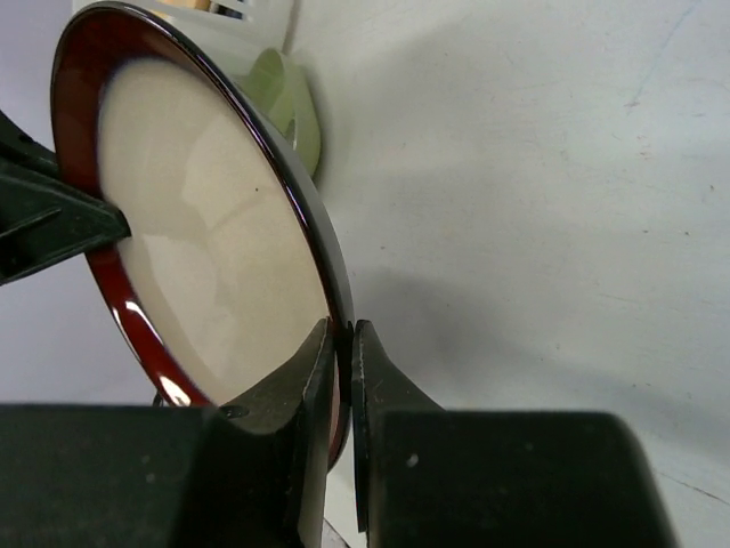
<question>Need to know if the point at (683,363) is further from the camera than the point at (192,209). Return JSON.</question>
<answer>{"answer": false}</answer>
<question>distance from the point at (170,401) to the point at (475,86), in centimeters? Return JSON.</question>
<answer>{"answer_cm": 24.8}</answer>
<question>the depth at the point at (140,264), in centimeters? Return JSON.</question>
<answer>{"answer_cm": 24.7}</answer>
<question>Tell me by how much the point at (46,113) is farther from the camera than the point at (170,401). Report lengths in centimeters. Return JSON.</question>
<answer>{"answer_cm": 40.0}</answer>
<question>Estimate the distance between the camera and the point at (266,57). Report lengths in centimeters. Return JSON.</question>
<answer>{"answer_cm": 39.6}</answer>
<question>What distance separates the point at (192,209) from the point at (140,264), in centimeters? Return JSON.</question>
<answer>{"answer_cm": 7.1}</answer>
<question>The point at (475,86) is how far from the camera, in centimeters? Return JSON.</question>
<answer>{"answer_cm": 24.7}</answer>
<question>distance the point at (266,57) and the point at (46,113)
Report lengths in centimeters. Return JSON.</question>
<answer>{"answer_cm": 46.8}</answer>
